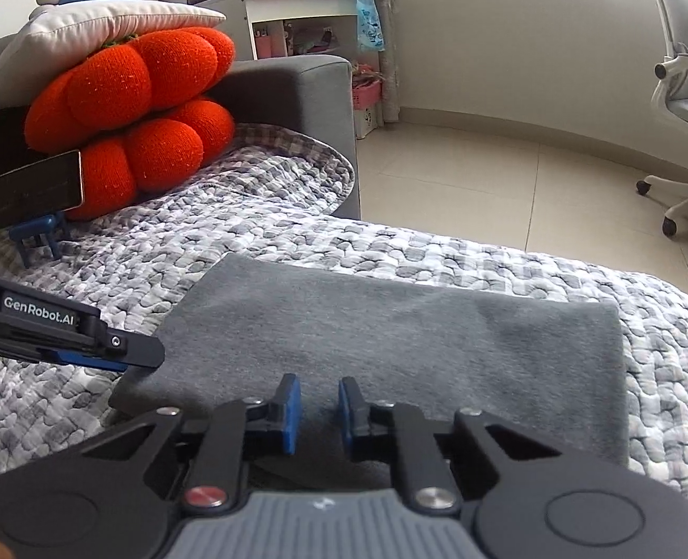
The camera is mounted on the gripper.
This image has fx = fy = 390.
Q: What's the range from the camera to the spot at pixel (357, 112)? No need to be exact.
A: 176 cm
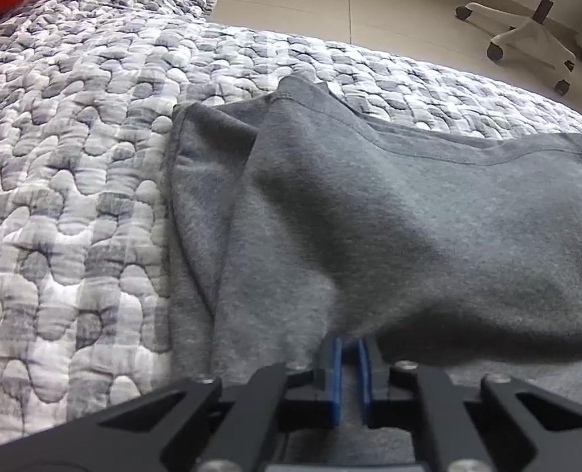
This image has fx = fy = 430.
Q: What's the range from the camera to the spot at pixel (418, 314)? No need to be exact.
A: 16 cm
